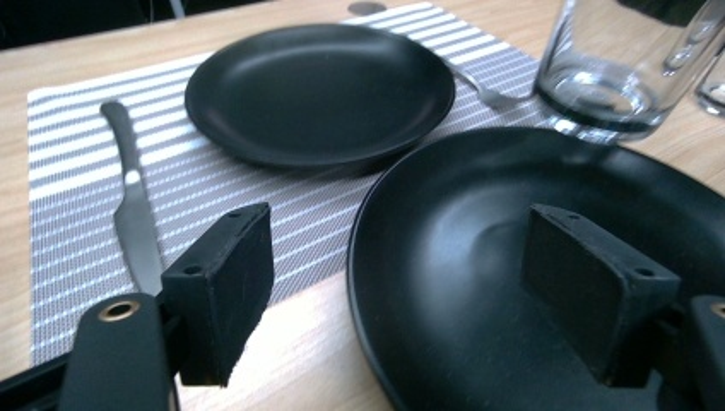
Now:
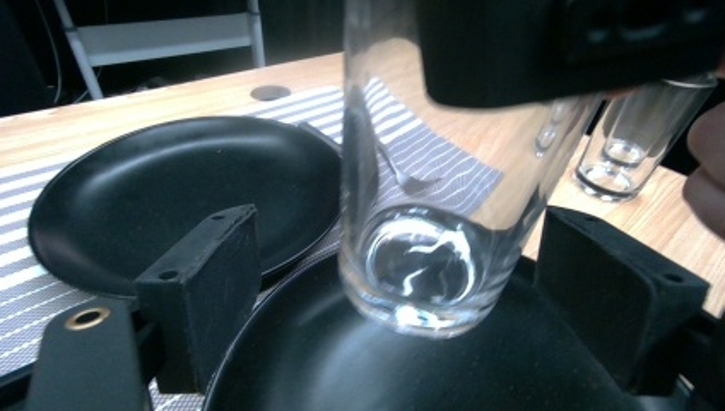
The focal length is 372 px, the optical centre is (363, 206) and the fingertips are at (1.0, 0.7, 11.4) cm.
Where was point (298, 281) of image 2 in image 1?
[418, 156]
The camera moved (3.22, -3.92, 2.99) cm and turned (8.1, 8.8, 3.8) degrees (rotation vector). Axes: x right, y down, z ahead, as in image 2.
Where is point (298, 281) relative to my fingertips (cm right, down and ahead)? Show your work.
In image 1: (418, 156)
Lens distortion: small
With the camera's turn undone = (418, 156) rotated by (-8.1, -8.8, -3.8) degrees = (359, 208)
Disparity in y = 208 - 281 = -73 px
Pixels from centre = 208 - 206 = 2 px
Depth = (focal length × move down - pixels from centre × move ahead) / disparity = (372 × (-3.92) - 2 × 2.99) / (-73) = (-1458.24 - 5.98) / (-73) = -1464.22 / (-73) = 20.1 cm
Right of the camera = (x - centre x) × depth / focal length = (298 - 363) × 20.1 / 372 = -3.5 cm
Down from the camera = (y - centre y) × depth / focal length = (281 - 206) × 20.1 / 372 = 4.1 cm
Offset = (right, down, depth) - fingertips = (-3.5, 4.1, 20.1) - (1.0, 0.7, 11.4) = (-4.5, 3.4, 8.7) cm
Between the fingers? no
